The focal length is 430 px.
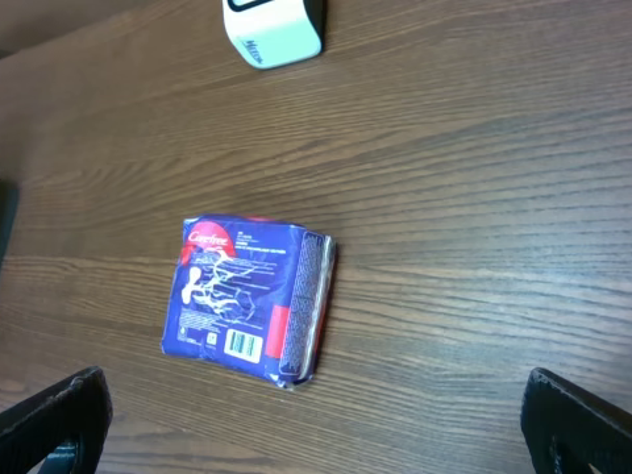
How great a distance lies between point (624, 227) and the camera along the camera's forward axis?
277 millimetres

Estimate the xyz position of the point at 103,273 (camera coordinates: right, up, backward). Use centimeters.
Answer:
(-25.5, -4.3, -50.8)

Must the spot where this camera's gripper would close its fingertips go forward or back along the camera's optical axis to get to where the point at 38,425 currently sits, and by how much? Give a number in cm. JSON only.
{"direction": "back", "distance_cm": 2.4}

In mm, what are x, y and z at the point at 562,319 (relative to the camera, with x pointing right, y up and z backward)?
(163, -54, -281)

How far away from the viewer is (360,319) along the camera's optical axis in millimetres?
346

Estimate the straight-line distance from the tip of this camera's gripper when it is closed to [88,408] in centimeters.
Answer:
4.6

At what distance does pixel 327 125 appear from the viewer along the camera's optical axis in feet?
1.337

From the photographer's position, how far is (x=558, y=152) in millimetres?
306

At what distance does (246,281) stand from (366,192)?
127mm

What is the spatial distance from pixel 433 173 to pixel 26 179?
2.038 feet

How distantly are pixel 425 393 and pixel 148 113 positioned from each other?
1.524 feet

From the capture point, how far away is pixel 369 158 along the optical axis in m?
0.378

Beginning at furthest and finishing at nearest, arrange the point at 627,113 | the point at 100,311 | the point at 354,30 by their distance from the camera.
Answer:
the point at 100,311
the point at 354,30
the point at 627,113

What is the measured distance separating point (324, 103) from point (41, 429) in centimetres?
38.5

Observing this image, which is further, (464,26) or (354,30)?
(354,30)

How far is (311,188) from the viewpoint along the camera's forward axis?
1.309 feet

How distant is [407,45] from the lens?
38.8 centimetres

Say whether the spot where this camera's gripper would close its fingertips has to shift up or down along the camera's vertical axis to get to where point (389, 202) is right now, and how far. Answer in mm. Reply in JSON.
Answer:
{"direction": "up", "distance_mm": 64}

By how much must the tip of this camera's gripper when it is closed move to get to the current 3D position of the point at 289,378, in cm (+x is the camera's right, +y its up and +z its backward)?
(-1.9, -6.9, -21.8)

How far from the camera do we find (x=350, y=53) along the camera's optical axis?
1.364 feet

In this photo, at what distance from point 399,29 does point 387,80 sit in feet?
0.174

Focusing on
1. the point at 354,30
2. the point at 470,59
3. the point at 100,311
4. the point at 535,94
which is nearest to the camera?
the point at 535,94

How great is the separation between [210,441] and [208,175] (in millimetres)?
265

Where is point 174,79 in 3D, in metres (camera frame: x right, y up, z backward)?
(-0.179, 0.199, -0.537)

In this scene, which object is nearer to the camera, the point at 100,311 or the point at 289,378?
the point at 289,378

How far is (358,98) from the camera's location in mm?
399

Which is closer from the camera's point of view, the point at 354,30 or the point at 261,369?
the point at 261,369
